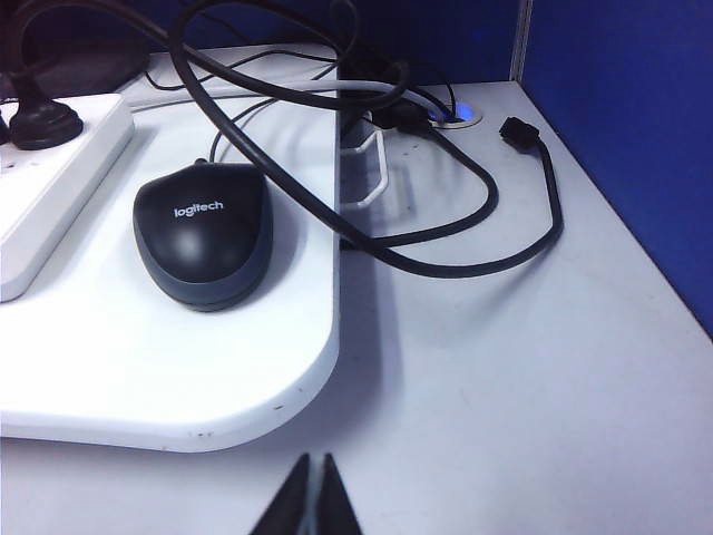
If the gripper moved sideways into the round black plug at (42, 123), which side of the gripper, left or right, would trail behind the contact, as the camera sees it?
right
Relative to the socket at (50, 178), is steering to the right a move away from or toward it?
away from
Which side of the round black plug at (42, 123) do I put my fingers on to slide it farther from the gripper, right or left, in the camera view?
right
